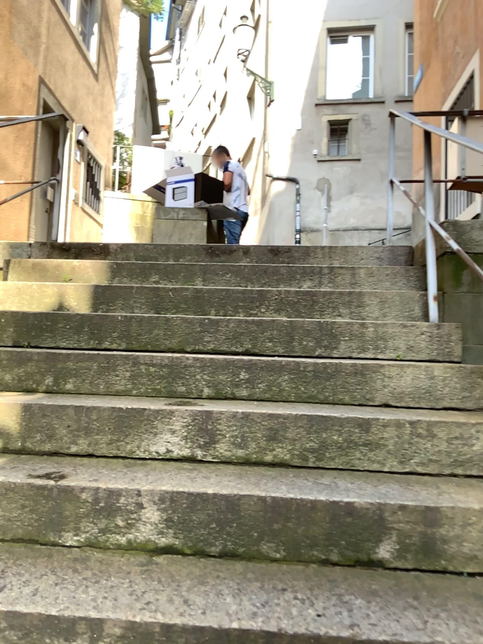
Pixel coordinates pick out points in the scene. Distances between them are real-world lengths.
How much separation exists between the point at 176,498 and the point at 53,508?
330 millimetres

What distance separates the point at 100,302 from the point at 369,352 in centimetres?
130

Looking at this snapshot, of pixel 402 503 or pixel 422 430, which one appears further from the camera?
pixel 422 430

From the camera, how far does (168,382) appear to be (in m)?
2.02

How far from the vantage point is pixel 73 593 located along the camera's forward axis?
113 centimetres

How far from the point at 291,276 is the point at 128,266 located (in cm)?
93

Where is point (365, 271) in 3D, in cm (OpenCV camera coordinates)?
(66, -26, 288)

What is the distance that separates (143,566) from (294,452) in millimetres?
577

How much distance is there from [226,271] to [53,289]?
916 mm

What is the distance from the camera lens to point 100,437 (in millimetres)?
1714

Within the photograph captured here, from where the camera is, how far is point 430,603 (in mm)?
1138

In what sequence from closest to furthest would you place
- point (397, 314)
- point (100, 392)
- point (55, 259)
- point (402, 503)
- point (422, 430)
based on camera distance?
point (402, 503) → point (422, 430) → point (100, 392) → point (397, 314) → point (55, 259)

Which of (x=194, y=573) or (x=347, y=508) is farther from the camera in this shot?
(x=347, y=508)

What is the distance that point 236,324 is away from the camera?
7.97 ft

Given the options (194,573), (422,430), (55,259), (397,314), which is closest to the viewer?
(194,573)

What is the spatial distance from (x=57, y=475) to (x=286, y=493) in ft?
2.07

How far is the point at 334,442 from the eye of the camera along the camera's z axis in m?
1.66

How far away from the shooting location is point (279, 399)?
1944mm

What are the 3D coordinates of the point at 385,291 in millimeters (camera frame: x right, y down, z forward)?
(712, -142, 2670)

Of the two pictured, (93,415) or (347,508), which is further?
(93,415)

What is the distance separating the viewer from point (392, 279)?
2.78 m

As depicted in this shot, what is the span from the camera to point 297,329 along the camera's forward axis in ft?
7.83

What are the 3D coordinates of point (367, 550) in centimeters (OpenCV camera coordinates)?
(31, 57, 133)
